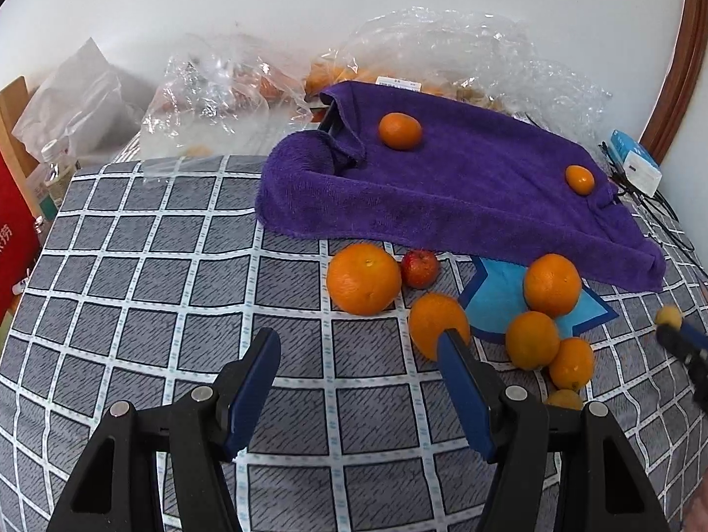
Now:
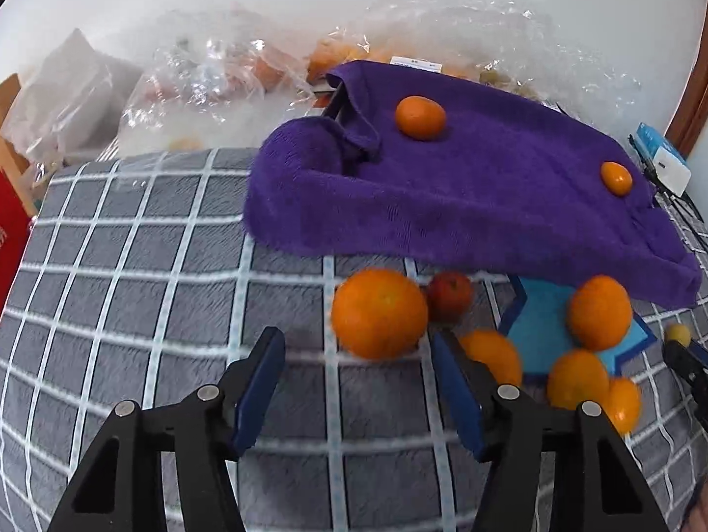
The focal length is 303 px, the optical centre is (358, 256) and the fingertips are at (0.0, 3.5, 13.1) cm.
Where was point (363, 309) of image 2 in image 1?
[350, 274]
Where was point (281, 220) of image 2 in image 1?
[286, 211]
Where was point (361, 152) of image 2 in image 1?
[349, 159]
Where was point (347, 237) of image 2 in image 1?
[339, 225]
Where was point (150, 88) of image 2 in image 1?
[167, 100]
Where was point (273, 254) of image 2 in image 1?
[279, 238]
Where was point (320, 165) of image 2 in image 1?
[318, 169]
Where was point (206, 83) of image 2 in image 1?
[216, 98]
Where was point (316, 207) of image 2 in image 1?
[315, 201]
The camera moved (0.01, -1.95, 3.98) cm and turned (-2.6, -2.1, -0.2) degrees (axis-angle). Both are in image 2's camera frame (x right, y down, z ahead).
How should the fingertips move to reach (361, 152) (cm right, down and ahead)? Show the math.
Match in image 1: (349, 159)
Lens distortion: small
With the camera's turn undone = (349, 159) rotated by (2.6, 2.1, 0.2) degrees = (360, 144)
Parallax in y = 144 - 152 = -8 px, too small to triangulate
Estimated depth ≈ 19.1 cm
Right of the camera ≈ 0.2 cm
Down from the camera ≈ -6.8 cm
Offset = (right, down, depth) - fingertips = (0.2, -6.8, 19.1) - (0.0, 3.5, 13.1) = (0.2, -10.3, 6.0) cm
If I closed now, would that point be between the fingertips? no
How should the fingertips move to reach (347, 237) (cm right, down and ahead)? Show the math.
Match in image 1: (339, 225)
Lens distortion: small
With the camera's turn undone = (339, 225) rotated by (2.6, 2.1, 0.2) degrees = (350, 211)
Parallax in y = 211 - 237 = -26 px
Pixels from centre = 211 - 256 = -45 px
Depth = (focal length × move down - pixels from centre × move ahead) / parallax = (303 × (-1.95) - (-45) × 3.98) / (-26) = (-590.85 - (-179.1)) / (-26) = -411.75 / (-26) = 15.8 cm
Right of the camera = (x - centre x) × depth / focal length = (347 - 358) × 15.8 / 303 = -0.6 cm
Down from the camera = (y - centre y) × depth / focal length = (237 - 256) × 15.8 / 303 = -1.0 cm
Offset = (right, down, depth) - fingertips = (-0.6, -1.0, 15.8) - (0.0, 3.5, 13.1) = (-0.6, -4.5, 2.7) cm
If I closed now, would that point be between the fingertips? no
